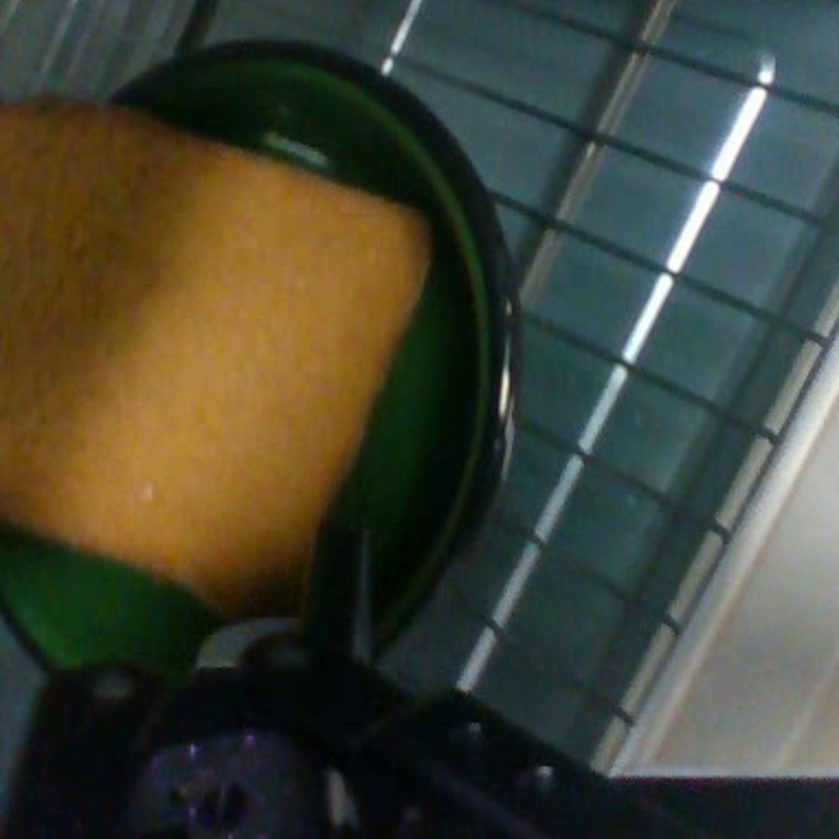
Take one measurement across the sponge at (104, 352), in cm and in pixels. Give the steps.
Physical span ≈ 9.9 cm
Edge pixels: (35, 530), (190, 136)
Span in the image = √((190 − 35)² + (530 − 136)²) = 423 px
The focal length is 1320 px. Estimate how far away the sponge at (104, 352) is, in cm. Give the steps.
Depth = focal length × physical span / span in the image = 1320 × 9.9 / 423 = 30.9 cm
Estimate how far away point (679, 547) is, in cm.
32.9
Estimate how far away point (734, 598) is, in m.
0.309
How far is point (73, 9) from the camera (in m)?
0.435
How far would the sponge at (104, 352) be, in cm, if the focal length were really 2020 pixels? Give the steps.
Depth = focal length × physical span / span in the image = 2020 × 9.9 / 423 = 47.3 cm
